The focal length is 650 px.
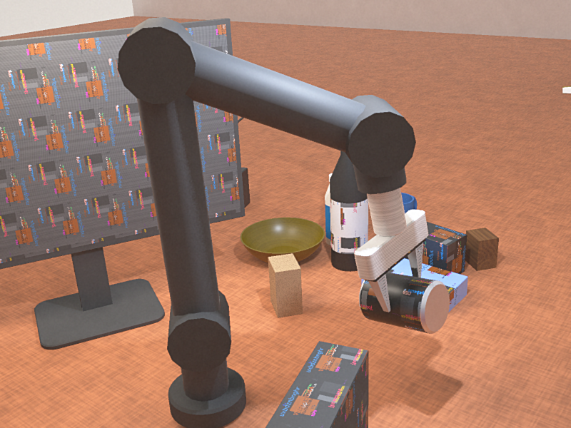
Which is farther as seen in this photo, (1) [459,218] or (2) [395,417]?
(1) [459,218]

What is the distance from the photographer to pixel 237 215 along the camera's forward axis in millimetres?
1266

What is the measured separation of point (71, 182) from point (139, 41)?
1.541ft

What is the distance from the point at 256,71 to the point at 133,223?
51.0 centimetres

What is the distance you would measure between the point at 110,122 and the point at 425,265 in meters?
0.637

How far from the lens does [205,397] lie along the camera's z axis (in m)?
0.922

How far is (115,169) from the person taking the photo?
3.721 feet

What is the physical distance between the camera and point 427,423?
2.994ft

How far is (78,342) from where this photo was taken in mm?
1131

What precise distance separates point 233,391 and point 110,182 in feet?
1.428

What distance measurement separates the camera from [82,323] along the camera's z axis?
1174mm

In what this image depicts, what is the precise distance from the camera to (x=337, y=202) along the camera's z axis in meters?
1.277

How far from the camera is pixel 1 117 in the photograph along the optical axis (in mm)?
1030

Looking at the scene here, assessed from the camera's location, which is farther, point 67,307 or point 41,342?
point 67,307

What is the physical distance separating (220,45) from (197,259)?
1.509ft

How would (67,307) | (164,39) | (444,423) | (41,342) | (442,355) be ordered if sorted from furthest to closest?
1. (67,307)
2. (41,342)
3. (442,355)
4. (444,423)
5. (164,39)

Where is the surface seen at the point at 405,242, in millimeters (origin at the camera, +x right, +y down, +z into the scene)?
(165, 40, 901)

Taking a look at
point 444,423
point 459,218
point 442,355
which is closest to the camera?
point 444,423

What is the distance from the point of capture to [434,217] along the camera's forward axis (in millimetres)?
1551

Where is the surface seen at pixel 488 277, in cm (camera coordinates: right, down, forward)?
(39.8, 12.5, 127.8)

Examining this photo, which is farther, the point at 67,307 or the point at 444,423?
the point at 67,307

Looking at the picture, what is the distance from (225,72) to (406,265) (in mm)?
641

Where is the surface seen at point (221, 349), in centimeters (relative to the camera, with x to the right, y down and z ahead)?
(-8.6, 18.2, 87.7)
